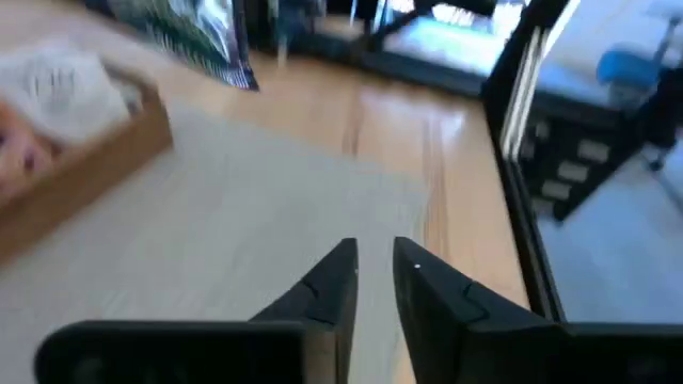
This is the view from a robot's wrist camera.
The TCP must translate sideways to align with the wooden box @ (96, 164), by 209 millimeters to the left.
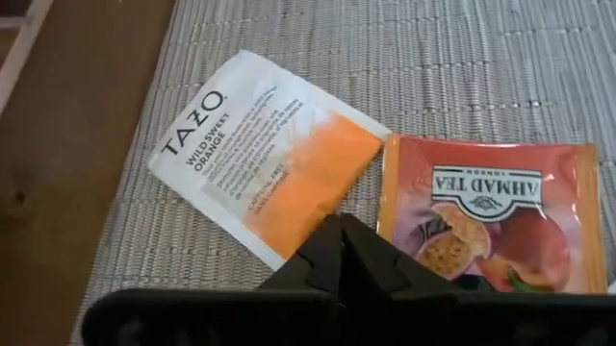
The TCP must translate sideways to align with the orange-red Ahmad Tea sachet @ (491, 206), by 50 millimeters to the right.
